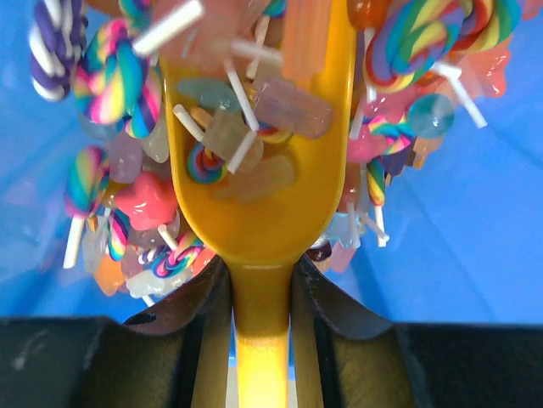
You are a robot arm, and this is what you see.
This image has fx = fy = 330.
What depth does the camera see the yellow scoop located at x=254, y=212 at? Around 12.4cm.
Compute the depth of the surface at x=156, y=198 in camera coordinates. Around 12.5cm.
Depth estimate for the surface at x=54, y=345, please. Around 3.2cm.
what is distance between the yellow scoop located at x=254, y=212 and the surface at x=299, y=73 Around 5.1cm.
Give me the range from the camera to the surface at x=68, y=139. Around 15.1cm.
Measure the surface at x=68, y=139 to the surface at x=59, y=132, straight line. Around 0.5cm.
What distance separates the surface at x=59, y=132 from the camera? Around 14.9cm.
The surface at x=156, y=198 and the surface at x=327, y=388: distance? Around 9.1cm.
